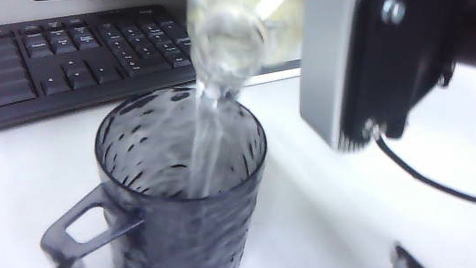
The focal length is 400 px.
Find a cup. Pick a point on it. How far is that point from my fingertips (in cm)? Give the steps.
Where the fingertips would meet: at (235, 264), depth ≈ 9.5 cm
Cup: at (177, 247), depth ≈ 17.5 cm
Ahead = object depth − fingertip depth = 17.5 − 9.5 = 8.0 cm
Right of the fingertips ≈ -3.3 cm
Down from the fingertips ≈ 2.5 cm
Total distance = √(ahead² + right² + down²) = √(8.0² + (-3.3)² + 2.5²) = 9.0 cm
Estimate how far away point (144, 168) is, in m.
0.228
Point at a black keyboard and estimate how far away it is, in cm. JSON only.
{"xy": [51, 66], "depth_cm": 32.6}
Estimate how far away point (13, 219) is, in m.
0.241
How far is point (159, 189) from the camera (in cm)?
24.1
